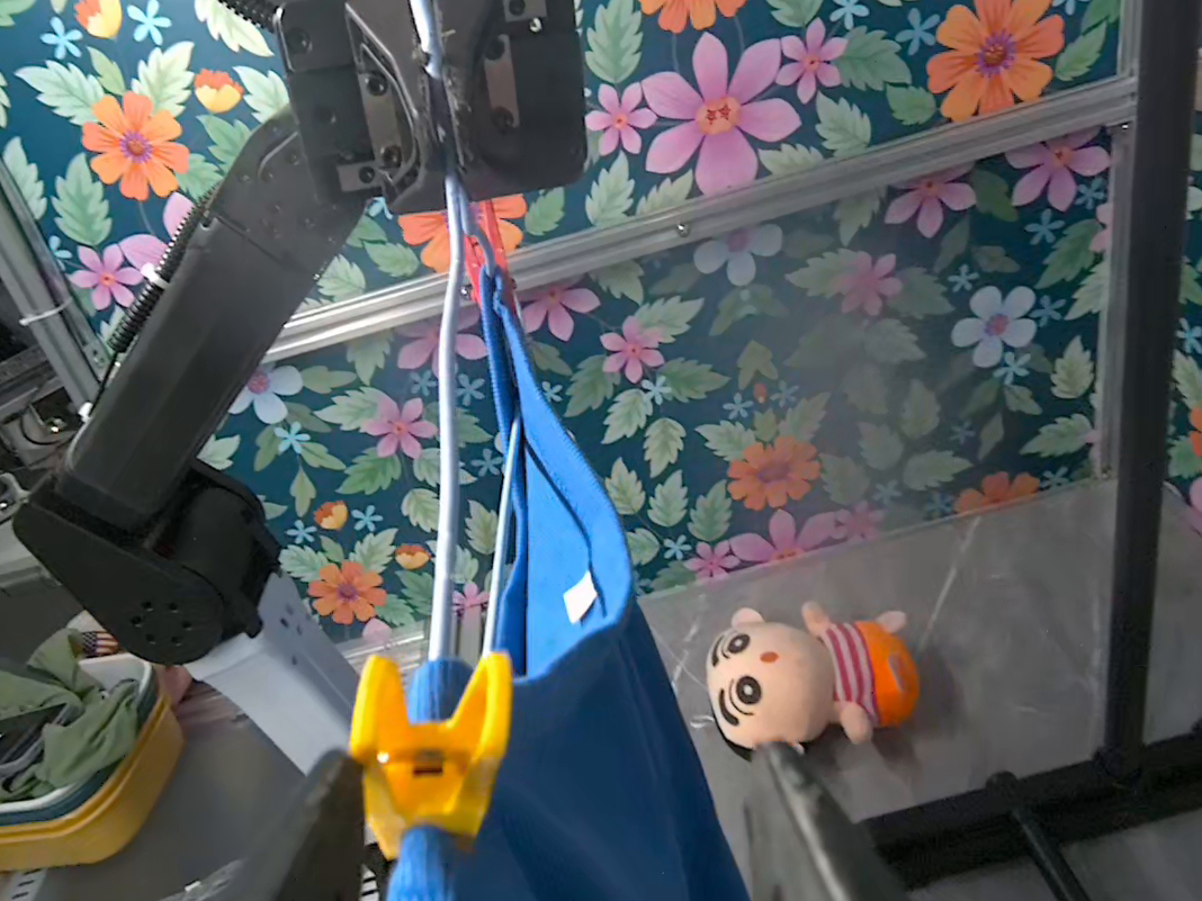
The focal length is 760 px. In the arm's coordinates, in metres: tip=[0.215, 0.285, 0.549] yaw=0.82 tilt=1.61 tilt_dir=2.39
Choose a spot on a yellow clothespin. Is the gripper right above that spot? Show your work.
Yellow clothespin: pixel (428, 763)
Going straight down, the gripper lands at: (540, 786)
Error right in the image ≈ -0.011 m
Error up in the image ≈ -0.003 m
Image right, in the arm's axes = (cos(yaw), sin(yaw)) = (cos(0.82), sin(0.82)) = (0.682, 0.731)
Image up, in the arm's axes = (-sin(yaw), cos(yaw)) = (-0.731, 0.682)
Move = error right × image right + error up × image up = -0.011 × (0.682, 0.731) + (-0.003) × (-0.731, 0.682) = (-0.005, -0.010) m
Target = tip + move = (0.215, 0.285) + (-0.005, -0.010) = (0.210, 0.275) m
Length of the move = √((-0.005)² + (-0.010)²) = 0.011 m
Lined up (within 0.02 m)? 0.011 < 0.02, so yes
